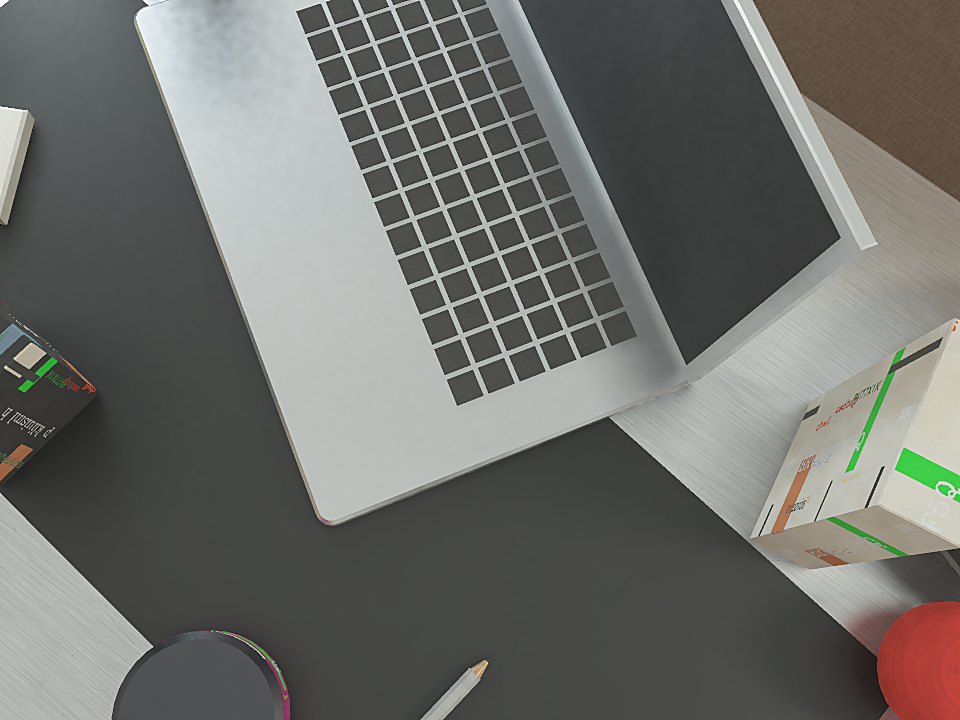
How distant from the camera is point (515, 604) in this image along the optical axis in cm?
58.5

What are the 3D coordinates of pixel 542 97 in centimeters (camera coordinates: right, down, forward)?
(3.8, -15.9, 64.6)

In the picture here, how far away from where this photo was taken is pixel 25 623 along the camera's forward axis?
0.569 metres

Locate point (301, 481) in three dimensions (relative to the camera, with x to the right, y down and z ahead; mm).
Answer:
(-99, 68, 595)

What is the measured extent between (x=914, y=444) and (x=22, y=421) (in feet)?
1.399

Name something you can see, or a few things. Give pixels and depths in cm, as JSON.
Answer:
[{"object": "laptop", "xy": [492, 213], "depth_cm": 62.5}]

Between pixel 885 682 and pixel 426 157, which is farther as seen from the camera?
pixel 426 157

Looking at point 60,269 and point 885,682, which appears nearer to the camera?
point 885,682

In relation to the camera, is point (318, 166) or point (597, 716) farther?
point (318, 166)

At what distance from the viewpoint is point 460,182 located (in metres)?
0.629

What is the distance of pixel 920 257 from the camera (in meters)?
0.647

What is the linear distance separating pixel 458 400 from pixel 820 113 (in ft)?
0.965

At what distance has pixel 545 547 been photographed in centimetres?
59.3

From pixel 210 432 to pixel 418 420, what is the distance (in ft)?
0.384

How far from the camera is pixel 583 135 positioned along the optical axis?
2.061ft

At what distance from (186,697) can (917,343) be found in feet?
1.276

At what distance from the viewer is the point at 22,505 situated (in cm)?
58.3

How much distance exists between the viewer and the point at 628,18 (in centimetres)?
52.7
